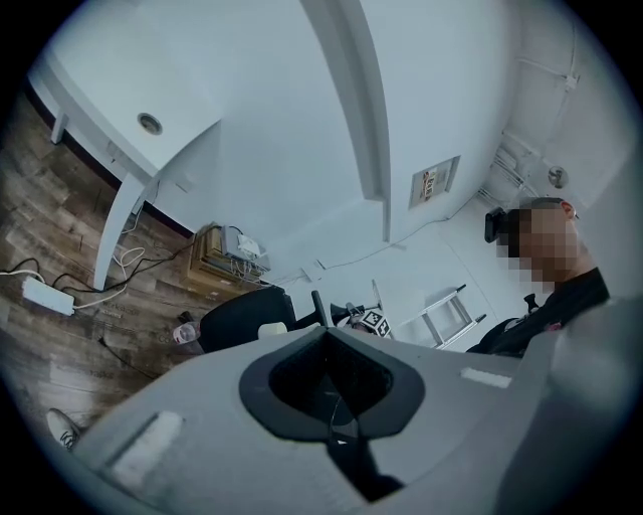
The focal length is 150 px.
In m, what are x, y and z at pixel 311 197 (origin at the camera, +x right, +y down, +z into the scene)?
(-0.078, -0.376, 1.006)

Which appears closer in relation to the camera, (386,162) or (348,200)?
(386,162)

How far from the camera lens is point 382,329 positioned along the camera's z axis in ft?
1.454

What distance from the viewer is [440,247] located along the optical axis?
1.499 meters

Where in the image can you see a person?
[548,301]

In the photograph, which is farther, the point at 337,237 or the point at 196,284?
the point at 337,237

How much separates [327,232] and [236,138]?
0.947 m

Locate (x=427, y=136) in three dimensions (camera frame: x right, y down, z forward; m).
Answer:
(0.640, -0.715, 0.688)

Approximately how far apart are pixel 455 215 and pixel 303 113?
6.803ft

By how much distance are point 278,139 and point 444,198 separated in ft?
5.356

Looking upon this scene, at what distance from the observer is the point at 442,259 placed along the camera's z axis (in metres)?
1.448

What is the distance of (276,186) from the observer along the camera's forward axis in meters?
0.851

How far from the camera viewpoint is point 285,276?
155.9 centimetres

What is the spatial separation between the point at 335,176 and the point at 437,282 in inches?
57.42

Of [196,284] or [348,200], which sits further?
[348,200]

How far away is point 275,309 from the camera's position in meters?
0.685

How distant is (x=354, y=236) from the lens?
1483 mm

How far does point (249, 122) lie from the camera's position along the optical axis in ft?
1.729
